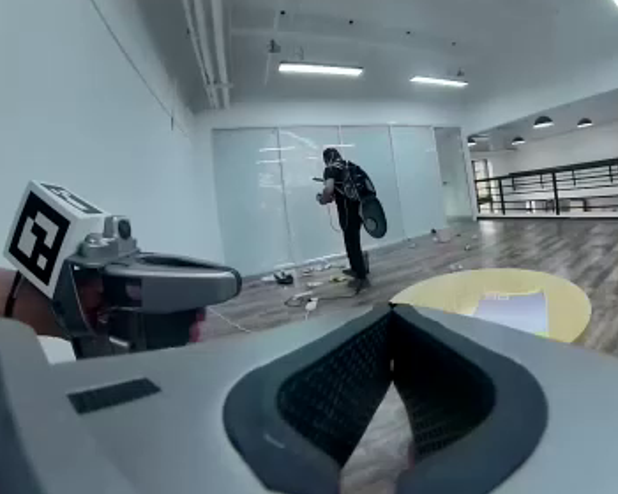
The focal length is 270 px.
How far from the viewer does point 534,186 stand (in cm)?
407.2

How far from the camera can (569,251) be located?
2.187 m

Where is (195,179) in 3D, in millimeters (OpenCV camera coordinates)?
(-1676, -905, 3866)

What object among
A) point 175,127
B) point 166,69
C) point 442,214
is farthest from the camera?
point 442,214

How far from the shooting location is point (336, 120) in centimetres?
439.6

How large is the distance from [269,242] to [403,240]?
7.999ft

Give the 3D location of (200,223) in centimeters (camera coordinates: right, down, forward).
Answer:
(-157.4, -29.7, 398.5)

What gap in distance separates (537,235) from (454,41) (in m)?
3.750

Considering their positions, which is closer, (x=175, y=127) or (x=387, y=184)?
(x=175, y=127)

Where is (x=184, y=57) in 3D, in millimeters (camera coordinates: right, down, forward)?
(-1826, -2345, 3029)

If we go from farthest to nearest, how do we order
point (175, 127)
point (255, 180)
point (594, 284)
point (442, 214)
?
1. point (442, 214)
2. point (255, 180)
3. point (175, 127)
4. point (594, 284)

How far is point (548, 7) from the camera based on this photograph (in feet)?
6.036

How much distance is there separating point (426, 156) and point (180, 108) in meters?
4.438

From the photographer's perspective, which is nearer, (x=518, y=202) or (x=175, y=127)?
(x=175, y=127)

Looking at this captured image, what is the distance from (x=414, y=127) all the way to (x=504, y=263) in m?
3.453

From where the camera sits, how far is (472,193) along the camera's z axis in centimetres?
509.8

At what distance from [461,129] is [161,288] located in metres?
6.522

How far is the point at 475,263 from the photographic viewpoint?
2.840 meters

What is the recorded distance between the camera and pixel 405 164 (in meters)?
4.786

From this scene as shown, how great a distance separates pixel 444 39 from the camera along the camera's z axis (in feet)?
10.846

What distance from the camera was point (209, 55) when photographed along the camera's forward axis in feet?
8.102

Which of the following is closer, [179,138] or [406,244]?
[179,138]

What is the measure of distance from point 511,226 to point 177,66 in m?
5.750
